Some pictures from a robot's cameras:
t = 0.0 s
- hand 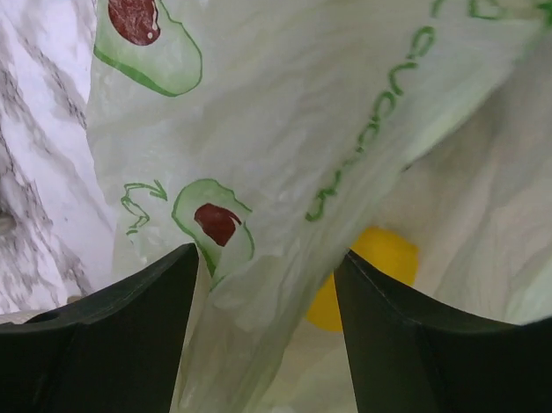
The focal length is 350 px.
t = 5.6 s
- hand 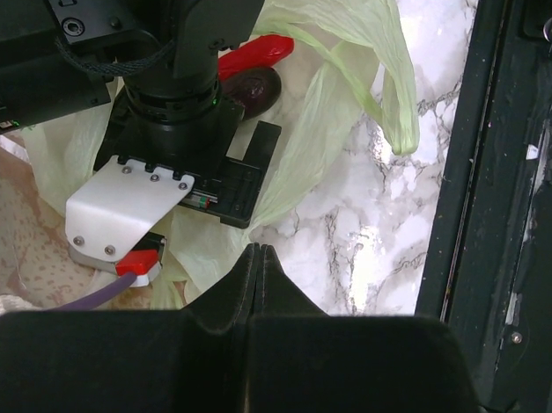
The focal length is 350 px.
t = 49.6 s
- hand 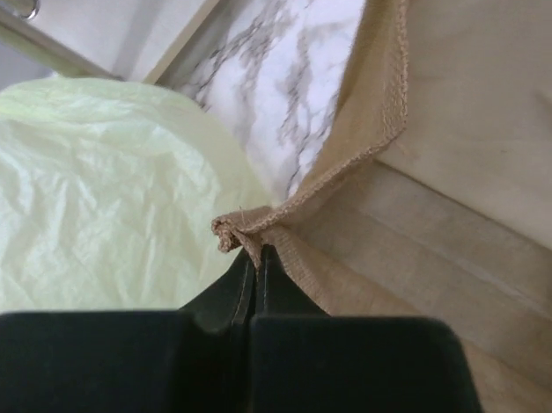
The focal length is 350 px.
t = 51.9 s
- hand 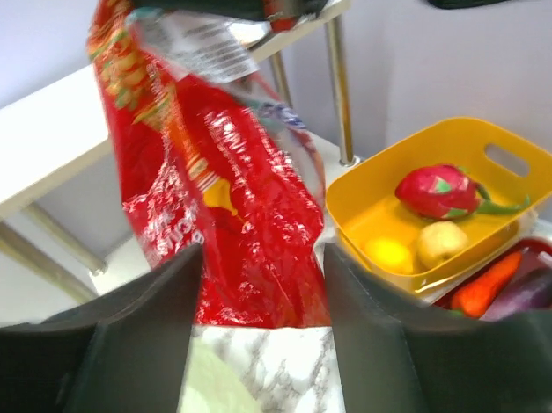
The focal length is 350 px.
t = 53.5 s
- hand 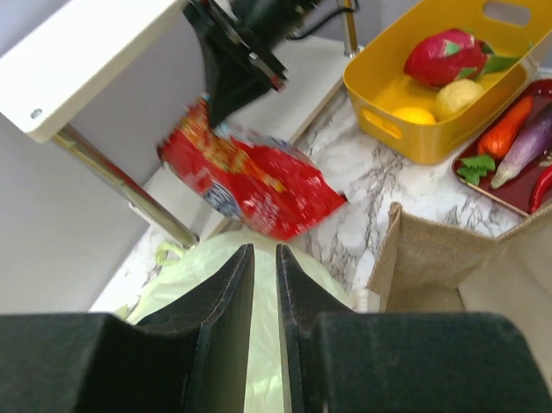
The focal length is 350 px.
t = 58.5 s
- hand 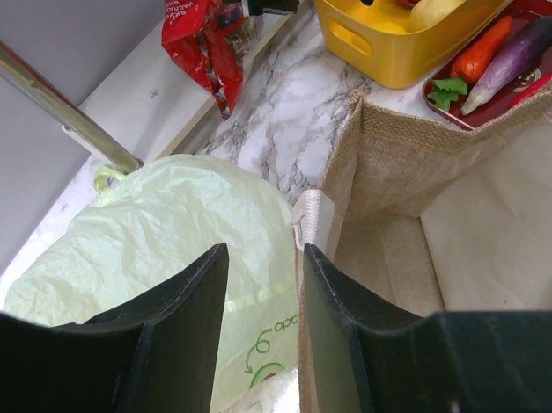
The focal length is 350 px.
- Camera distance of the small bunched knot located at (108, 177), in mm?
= 492
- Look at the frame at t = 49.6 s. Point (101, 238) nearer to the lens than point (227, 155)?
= yes
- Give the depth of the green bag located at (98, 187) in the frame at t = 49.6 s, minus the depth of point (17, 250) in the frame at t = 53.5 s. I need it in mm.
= -278
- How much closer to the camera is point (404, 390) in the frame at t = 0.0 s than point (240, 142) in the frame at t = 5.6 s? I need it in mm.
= 282
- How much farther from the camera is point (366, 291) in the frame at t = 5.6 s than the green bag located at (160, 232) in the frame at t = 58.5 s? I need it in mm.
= 61
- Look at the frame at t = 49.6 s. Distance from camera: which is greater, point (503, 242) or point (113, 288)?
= point (503, 242)
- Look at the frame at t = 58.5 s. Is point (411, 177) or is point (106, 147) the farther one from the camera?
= point (106, 147)
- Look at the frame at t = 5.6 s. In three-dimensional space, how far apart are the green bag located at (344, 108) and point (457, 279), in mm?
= 241
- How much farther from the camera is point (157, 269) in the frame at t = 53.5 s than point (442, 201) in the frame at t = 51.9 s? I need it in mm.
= 89
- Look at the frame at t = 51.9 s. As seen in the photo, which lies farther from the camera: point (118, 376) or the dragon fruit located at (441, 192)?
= dragon fruit located at (441, 192)
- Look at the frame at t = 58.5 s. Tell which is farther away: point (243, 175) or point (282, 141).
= point (282, 141)
